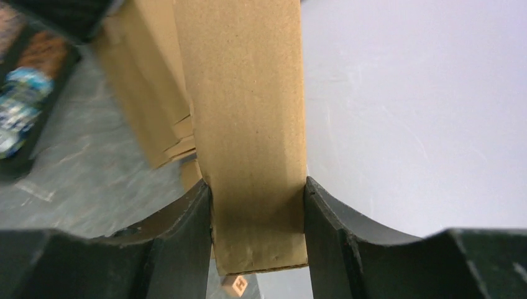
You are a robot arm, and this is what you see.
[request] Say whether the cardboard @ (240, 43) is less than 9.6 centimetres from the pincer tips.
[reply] Yes.
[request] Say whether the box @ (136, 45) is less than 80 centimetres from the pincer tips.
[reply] Yes.
